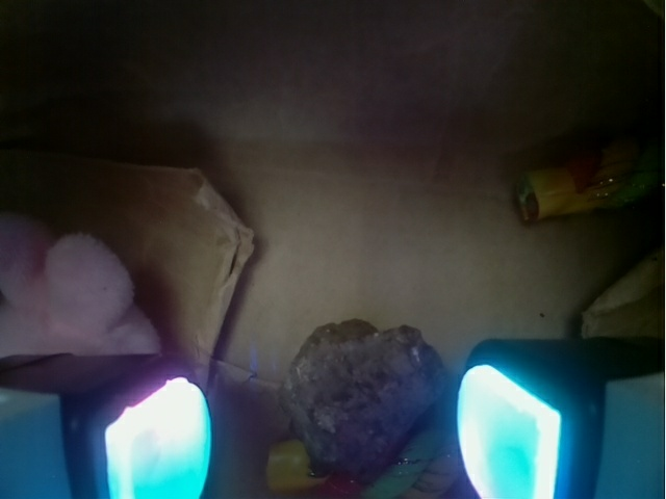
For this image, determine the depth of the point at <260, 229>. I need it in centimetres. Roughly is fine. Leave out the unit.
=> 10
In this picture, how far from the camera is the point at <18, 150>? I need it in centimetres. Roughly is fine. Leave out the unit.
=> 10
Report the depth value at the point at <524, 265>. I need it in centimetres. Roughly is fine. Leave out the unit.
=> 9
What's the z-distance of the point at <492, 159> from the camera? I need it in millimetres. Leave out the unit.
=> 90
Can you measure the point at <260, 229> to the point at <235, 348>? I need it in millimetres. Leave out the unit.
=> 34
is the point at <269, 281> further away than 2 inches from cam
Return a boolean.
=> true
